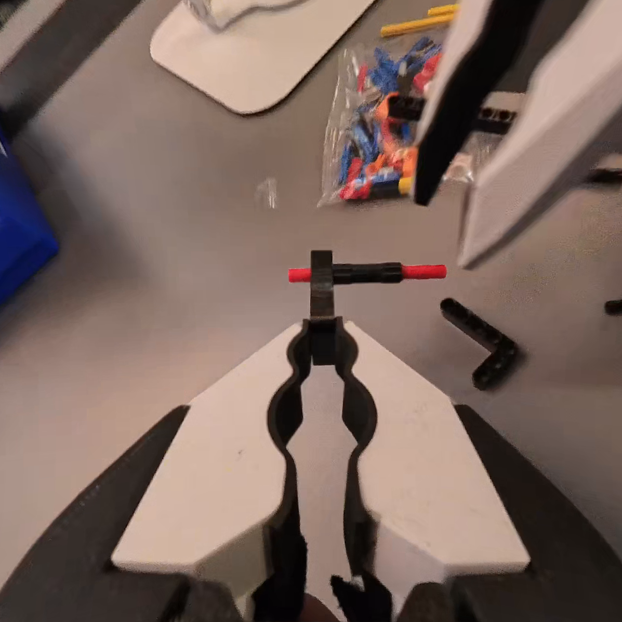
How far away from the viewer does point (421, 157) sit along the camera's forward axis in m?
0.149

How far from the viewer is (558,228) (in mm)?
192

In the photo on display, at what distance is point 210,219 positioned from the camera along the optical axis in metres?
0.278

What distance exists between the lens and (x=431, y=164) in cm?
15.1

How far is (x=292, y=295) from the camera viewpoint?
0.756 feet

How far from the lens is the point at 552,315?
0.580ft

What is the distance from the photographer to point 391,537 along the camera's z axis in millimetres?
62

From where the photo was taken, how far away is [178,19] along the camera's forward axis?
1.237 ft

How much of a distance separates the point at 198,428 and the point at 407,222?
17.0 cm

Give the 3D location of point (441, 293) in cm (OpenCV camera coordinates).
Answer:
(6.3, -0.6, 20.0)

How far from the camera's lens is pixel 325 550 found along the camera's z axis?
0.553 ft

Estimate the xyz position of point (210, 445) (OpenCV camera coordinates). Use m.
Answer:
(-0.020, 0.028, 0.081)

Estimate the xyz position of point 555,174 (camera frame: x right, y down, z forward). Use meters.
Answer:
(0.057, -0.030, 0.101)
